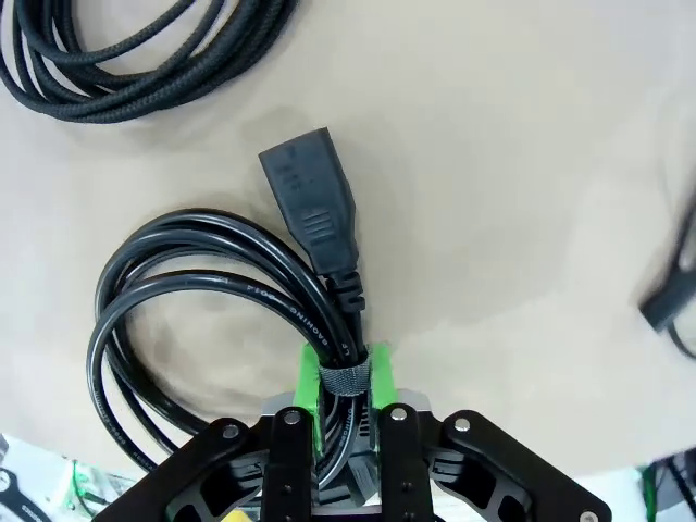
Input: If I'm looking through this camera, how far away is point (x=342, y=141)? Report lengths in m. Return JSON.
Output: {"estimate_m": 0.130}
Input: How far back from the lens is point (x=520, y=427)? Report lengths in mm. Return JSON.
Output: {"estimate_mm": 189}
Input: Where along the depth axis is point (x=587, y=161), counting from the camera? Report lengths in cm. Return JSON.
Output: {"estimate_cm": 12.8}
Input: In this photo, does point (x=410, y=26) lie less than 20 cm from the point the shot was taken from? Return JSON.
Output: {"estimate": true}
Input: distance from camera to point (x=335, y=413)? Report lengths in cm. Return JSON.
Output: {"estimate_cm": 14.0}
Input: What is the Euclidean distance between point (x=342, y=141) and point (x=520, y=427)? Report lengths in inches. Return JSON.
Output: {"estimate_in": 6.8}
